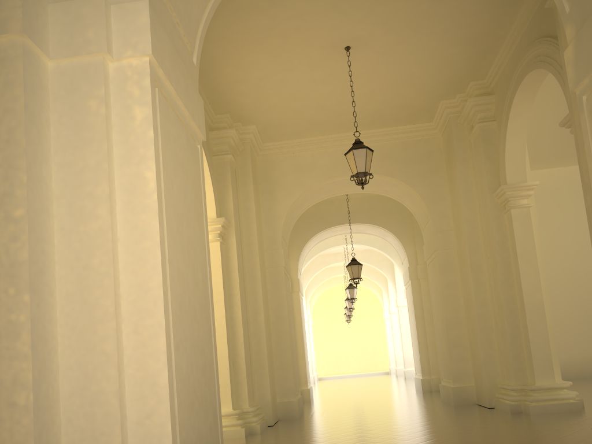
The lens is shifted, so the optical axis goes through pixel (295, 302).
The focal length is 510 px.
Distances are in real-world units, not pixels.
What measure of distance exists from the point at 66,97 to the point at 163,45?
881 millimetres

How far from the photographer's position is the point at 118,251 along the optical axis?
3.52m

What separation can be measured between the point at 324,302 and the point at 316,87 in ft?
95.5

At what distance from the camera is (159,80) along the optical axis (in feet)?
12.7

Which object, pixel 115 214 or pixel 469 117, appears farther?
pixel 469 117

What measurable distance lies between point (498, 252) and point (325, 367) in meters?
28.9

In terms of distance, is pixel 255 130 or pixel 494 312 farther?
pixel 255 130

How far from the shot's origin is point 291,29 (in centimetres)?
814

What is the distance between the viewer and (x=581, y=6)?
4501 millimetres

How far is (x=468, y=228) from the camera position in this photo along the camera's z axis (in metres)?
10.8

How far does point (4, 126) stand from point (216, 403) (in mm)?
2703

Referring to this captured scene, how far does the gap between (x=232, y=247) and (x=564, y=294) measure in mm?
11092

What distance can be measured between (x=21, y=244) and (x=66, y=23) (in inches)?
66.3

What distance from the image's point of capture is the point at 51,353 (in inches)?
130

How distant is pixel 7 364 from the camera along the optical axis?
3.09m

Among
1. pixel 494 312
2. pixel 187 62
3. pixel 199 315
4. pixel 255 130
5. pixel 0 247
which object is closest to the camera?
pixel 0 247

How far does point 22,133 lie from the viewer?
3.25 m

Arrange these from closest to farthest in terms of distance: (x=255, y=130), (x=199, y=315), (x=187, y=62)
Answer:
(x=199, y=315) < (x=187, y=62) < (x=255, y=130)

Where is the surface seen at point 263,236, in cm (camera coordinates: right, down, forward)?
(-79, -161, 1221)

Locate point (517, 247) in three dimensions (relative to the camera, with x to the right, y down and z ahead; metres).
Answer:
(4.18, -1.05, 9.55)

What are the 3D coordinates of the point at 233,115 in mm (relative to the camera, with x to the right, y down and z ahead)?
(-1319, -3977, 10743)

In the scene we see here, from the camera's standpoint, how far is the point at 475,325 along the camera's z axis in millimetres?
10756
